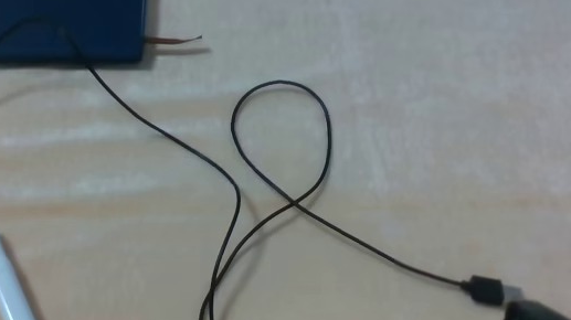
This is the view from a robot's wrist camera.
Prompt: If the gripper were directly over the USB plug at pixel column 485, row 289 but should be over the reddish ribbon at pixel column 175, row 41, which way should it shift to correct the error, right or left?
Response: left

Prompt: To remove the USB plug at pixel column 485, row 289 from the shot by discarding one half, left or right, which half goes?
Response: right

